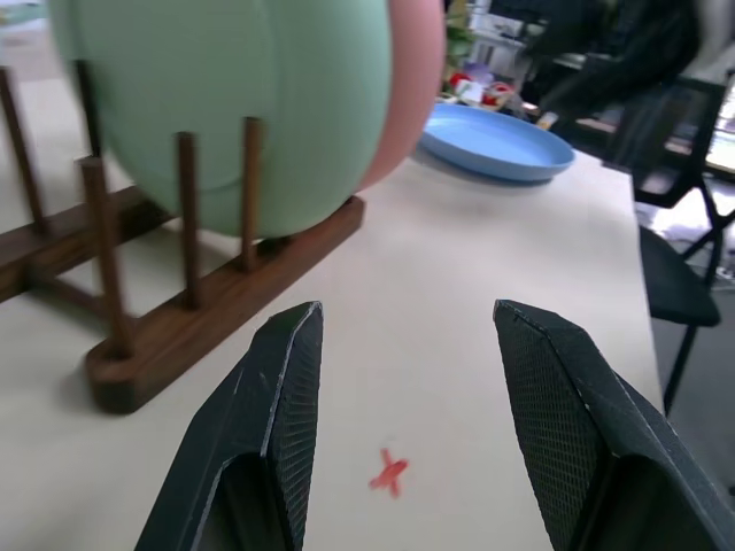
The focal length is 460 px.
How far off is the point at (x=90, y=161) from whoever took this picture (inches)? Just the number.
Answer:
6
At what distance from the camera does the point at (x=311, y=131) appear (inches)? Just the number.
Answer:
8
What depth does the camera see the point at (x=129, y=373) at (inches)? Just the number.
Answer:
7
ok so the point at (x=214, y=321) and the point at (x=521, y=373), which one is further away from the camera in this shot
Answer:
point at (x=214, y=321)
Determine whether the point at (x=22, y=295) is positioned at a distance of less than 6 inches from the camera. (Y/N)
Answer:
N
